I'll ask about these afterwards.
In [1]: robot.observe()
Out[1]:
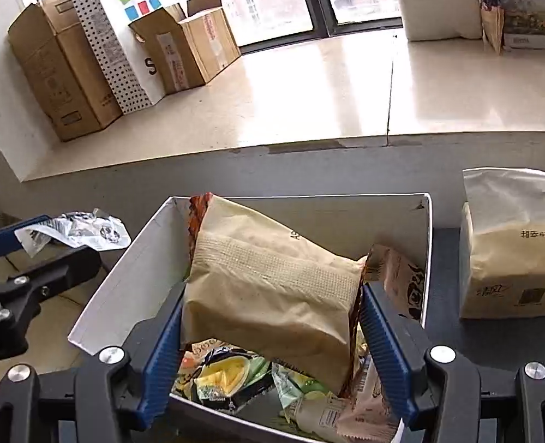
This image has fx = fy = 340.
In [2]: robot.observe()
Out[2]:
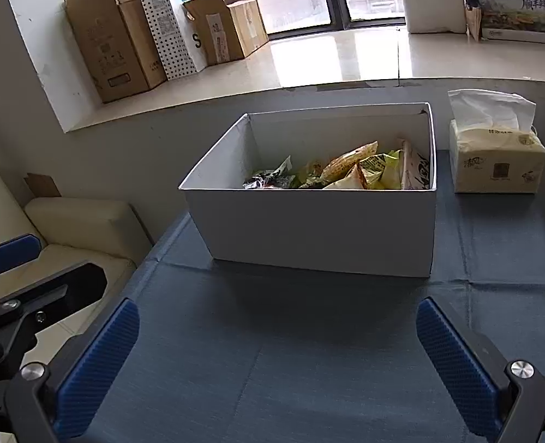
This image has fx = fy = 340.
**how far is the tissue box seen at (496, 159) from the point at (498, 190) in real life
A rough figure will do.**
about 53 mm

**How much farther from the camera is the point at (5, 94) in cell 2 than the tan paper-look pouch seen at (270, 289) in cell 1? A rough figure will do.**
714 mm

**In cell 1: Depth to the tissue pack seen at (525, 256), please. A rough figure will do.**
about 223 mm

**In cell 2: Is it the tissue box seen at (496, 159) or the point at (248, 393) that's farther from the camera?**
the tissue box seen at (496, 159)

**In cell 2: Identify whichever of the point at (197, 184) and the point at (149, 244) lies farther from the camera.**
the point at (149, 244)

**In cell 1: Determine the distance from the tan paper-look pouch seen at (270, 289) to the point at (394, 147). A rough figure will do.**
about 279 mm

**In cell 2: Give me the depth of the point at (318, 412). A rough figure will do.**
about 268 mm

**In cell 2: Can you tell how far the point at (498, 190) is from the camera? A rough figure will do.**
about 397 mm

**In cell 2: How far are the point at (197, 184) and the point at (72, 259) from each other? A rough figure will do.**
about 855 mm

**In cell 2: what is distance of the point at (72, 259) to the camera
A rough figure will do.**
about 1010 mm

